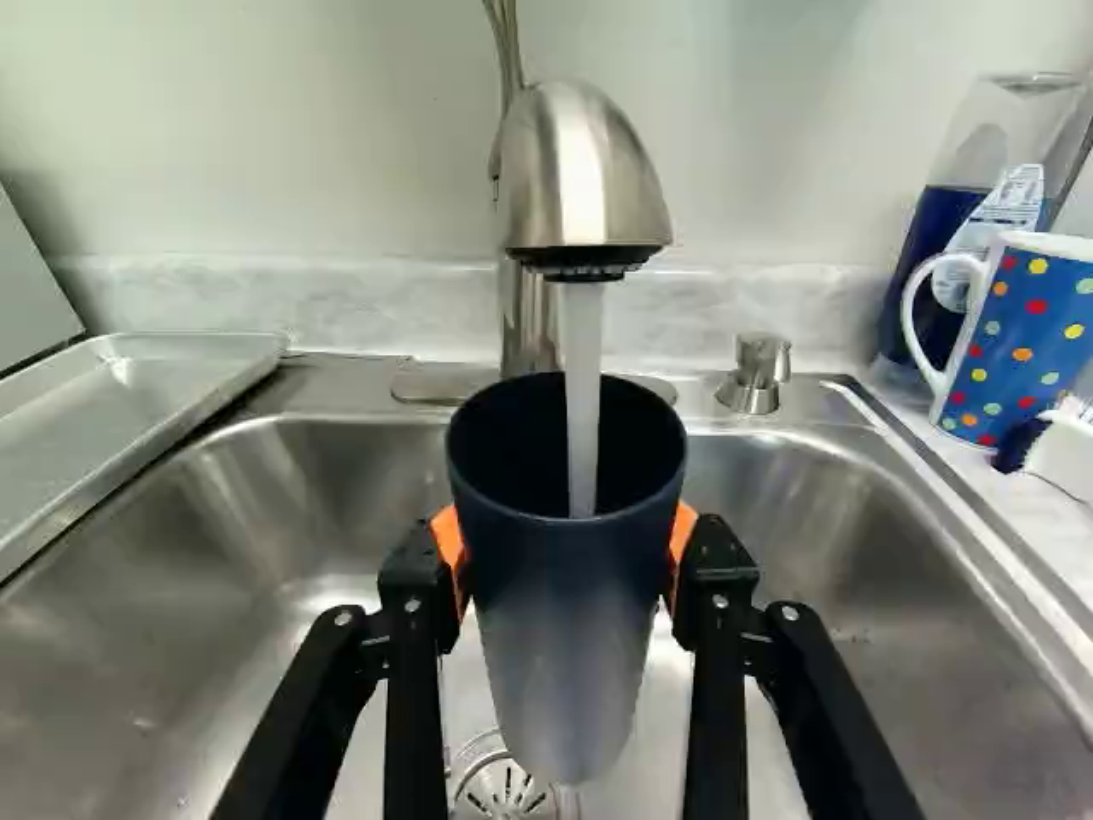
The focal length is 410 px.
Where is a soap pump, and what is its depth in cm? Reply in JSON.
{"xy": [752, 373], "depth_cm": 34.4}
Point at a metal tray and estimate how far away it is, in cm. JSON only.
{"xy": [127, 402], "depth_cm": 36.9}
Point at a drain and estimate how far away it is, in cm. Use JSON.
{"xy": [497, 790], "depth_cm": 31.7}
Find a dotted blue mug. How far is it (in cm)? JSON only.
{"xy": [1023, 340], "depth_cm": 26.6}
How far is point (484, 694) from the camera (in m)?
0.36
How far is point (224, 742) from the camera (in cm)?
32.1
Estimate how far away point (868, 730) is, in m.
0.09
